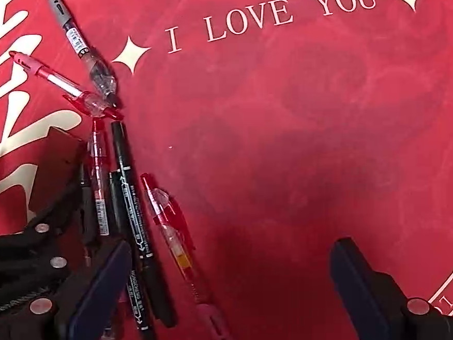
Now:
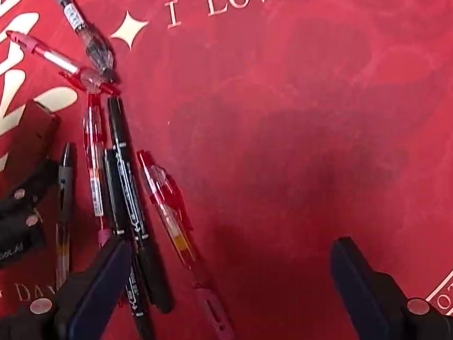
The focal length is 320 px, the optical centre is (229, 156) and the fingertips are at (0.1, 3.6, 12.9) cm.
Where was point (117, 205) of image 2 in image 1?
[122, 224]
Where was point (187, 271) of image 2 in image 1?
[189, 288]
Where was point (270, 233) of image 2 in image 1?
[269, 249]
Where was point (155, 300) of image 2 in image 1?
[159, 315]
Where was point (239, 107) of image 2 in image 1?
[239, 131]
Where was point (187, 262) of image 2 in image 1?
[189, 279]
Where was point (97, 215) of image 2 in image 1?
[103, 234]
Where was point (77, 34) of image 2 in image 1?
[80, 58]
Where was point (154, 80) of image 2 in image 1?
[156, 105]
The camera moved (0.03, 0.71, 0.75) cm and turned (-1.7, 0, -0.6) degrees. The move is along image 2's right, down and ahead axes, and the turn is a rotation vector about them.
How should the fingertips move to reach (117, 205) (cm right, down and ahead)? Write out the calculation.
Same point in image 1: (122, 224)
Lens distortion: small
Corrected for the turn = (122, 224) rotated by (1.7, 0, 0.6) degrees = (122, 213)
Disparity in y = 213 - 205 = 8 px, too small to triangulate
Estimated depth ≈ 18.6 cm
Right of the camera ≈ -6.9 cm
Down from the camera ≈ 3.0 cm
From the fingertips = (right, down, depth) - fingertips = (-6.9, 3.0, 18.6) - (0.1, 3.6, 12.9) = (-7.0, -0.6, 5.7) cm
Between the fingers? no
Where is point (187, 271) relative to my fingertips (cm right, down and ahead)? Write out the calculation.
Same point in image 1: (189, 288)
Lens distortion: too large to triangulate
Estimated depth ≈ 18.4 cm
Right of the camera ≈ -2.6 cm
Down from the camera ≈ 7.0 cm
From the fingertips = (right, down, depth) - fingertips = (-2.6, 7.0, 18.4) - (0.1, 3.6, 12.9) = (-2.7, 3.4, 5.5) cm
Between the fingers? no
